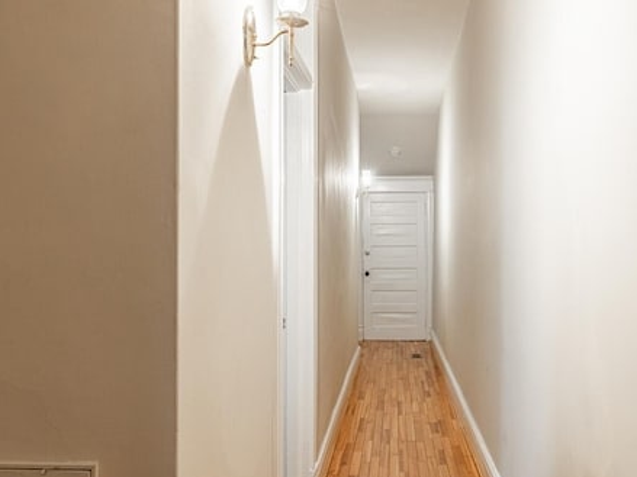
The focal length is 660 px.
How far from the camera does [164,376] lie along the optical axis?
1212mm

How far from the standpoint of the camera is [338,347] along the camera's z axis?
14.9 feet

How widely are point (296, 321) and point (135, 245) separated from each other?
6.34ft

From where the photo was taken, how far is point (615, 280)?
1410 mm

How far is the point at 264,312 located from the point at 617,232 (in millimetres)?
1074

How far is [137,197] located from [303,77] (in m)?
1.95

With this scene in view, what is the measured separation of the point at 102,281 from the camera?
48.4 inches

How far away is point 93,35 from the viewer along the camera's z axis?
1243 millimetres

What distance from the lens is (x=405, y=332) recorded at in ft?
27.3

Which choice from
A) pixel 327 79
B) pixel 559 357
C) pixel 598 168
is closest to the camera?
pixel 598 168

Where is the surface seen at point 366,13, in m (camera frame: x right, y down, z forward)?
(0.32, -1.48, 4.40)

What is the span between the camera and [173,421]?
47.8 inches

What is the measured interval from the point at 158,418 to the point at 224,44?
2.81 ft

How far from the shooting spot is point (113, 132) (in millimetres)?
1234

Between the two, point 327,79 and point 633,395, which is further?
point 327,79

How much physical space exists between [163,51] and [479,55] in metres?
2.88

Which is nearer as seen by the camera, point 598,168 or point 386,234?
point 598,168

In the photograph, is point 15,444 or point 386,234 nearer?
point 15,444

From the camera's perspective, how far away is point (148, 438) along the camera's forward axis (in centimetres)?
122

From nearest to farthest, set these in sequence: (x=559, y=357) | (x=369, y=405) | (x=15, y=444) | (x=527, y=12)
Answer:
(x=15, y=444) → (x=559, y=357) → (x=527, y=12) → (x=369, y=405)

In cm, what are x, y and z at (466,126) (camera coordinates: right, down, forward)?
(100, -75, 442)

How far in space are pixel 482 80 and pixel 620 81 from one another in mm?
2321

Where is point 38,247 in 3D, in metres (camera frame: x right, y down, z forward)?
(-0.50, 0.02, 1.24)
